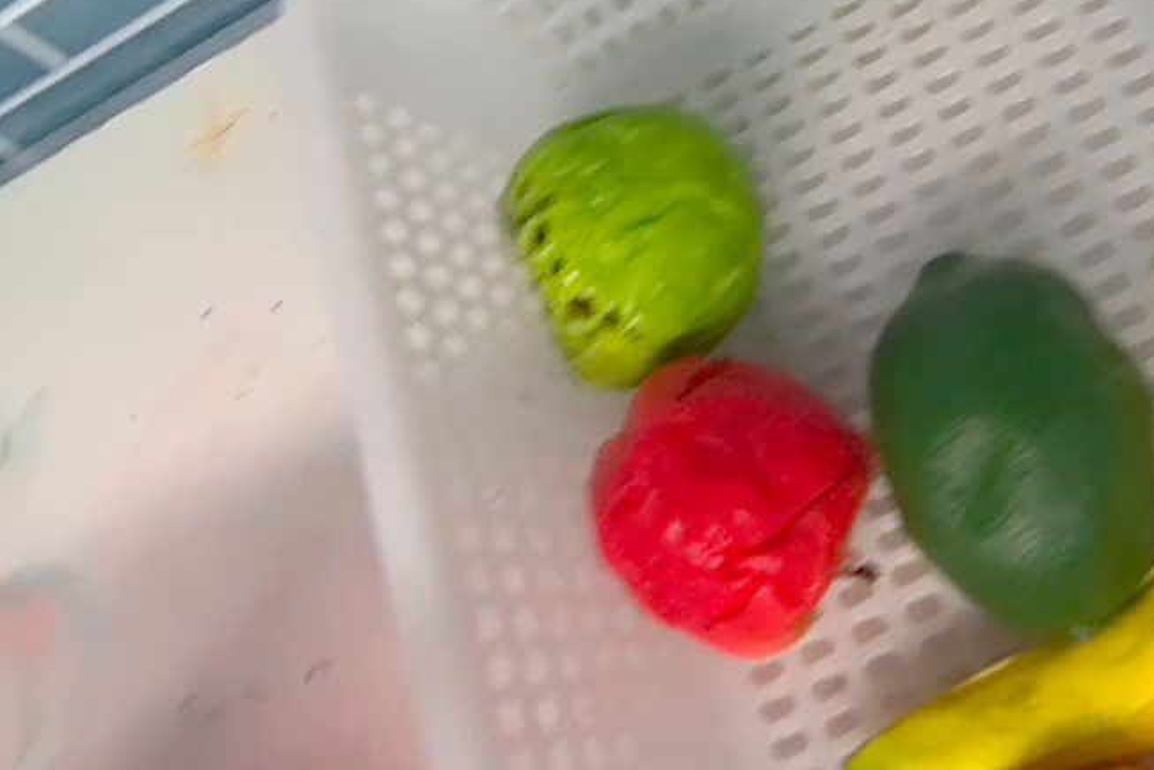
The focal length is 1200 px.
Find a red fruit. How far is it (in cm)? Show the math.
Position in the image: (735, 470)
Edges: (662, 621), (788, 378)
Span in pixels = sqrt((788 - 662)^2 + (621 - 378)^2) = 274 px
Physical span: about 6.6 cm
Distance from the camera = focal length * physical span / span in pixels = 1200 * 6.6 / 274 = 28.9 cm
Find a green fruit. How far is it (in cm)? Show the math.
Position in the image: (626, 203)
Edges: (535, 283), (750, 188)
Span in pixels = sqrt((750 - 535)^2 + (283 - 188)^2) = 235 px
Physical span: about 6.5 cm
Distance from the camera = focal length * physical span / span in pixels = 1200 * 6.5 / 235 = 33.2 cm
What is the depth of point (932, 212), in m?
0.363
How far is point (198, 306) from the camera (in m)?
0.488
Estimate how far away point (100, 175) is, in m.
0.542
